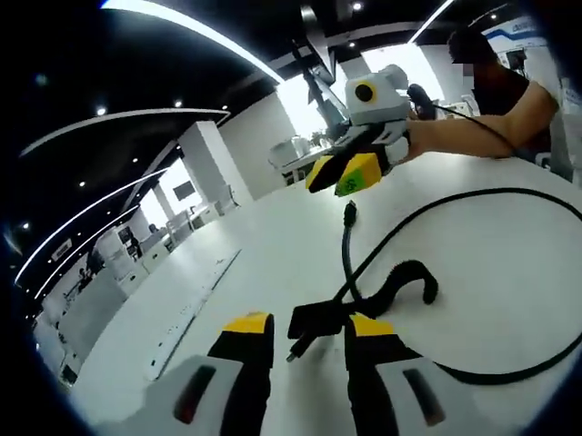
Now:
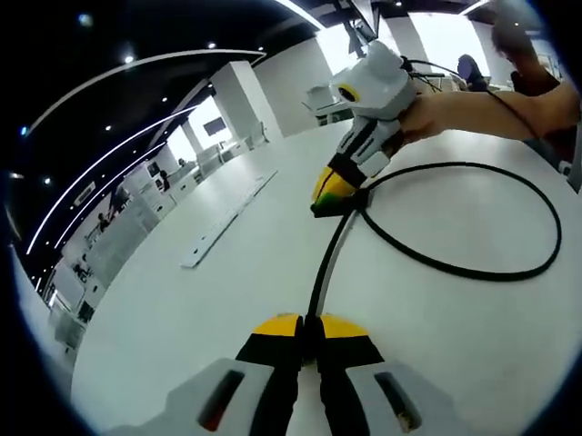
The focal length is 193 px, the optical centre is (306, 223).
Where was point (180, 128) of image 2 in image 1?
[152, 191]
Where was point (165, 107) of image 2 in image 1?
[136, 168]
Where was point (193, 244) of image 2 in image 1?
[151, 347]
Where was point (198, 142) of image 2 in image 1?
[169, 206]
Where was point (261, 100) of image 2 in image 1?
[227, 162]
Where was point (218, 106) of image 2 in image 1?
[187, 169]
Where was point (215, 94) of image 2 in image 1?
[183, 157]
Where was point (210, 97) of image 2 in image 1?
[179, 160]
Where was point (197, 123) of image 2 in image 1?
[168, 186]
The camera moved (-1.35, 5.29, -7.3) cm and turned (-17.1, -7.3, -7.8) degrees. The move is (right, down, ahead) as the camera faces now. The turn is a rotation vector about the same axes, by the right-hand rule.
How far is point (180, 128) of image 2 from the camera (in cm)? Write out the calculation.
Same point in image 1: (152, 191)
Lens distortion: too large to triangulate
Depth by eye ≈ 547.3 cm
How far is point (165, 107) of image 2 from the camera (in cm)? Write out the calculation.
Same point in image 1: (136, 168)
Lens distortion: too large to triangulate
Depth by eye ≈ 344.7 cm
